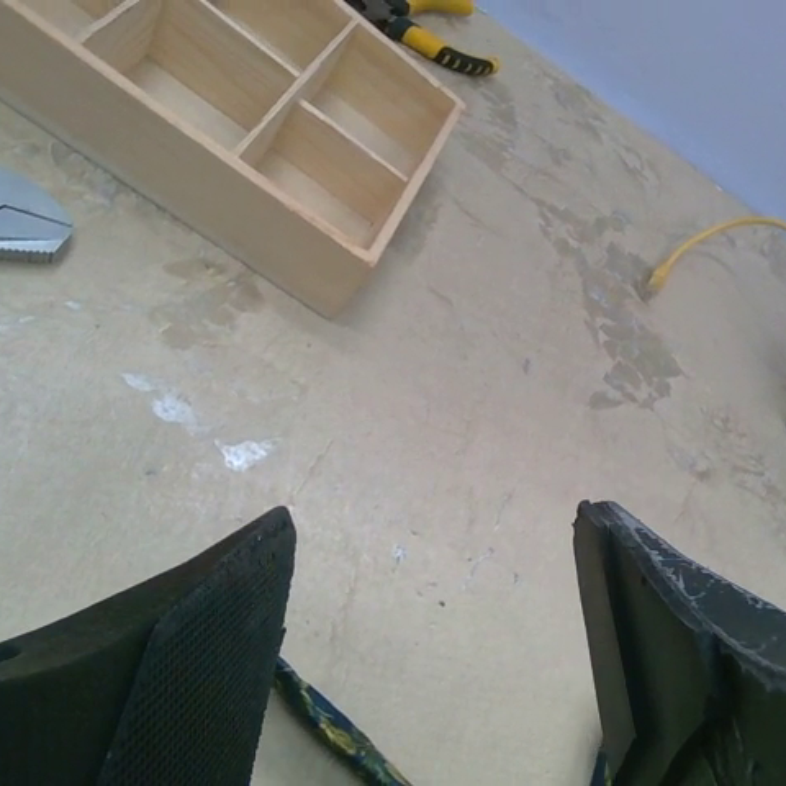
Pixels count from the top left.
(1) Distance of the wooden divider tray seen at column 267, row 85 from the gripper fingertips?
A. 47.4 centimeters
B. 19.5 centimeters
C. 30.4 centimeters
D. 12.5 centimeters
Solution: C.
